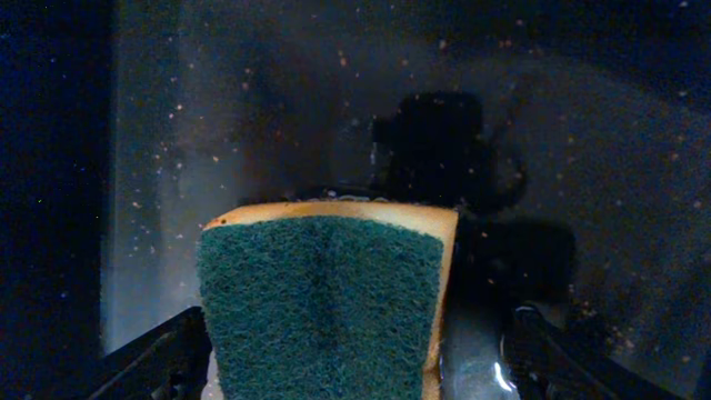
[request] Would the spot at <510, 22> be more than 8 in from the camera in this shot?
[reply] no
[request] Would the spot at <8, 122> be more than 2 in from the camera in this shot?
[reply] yes
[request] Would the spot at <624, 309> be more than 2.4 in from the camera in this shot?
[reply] yes
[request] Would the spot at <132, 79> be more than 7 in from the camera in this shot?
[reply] no
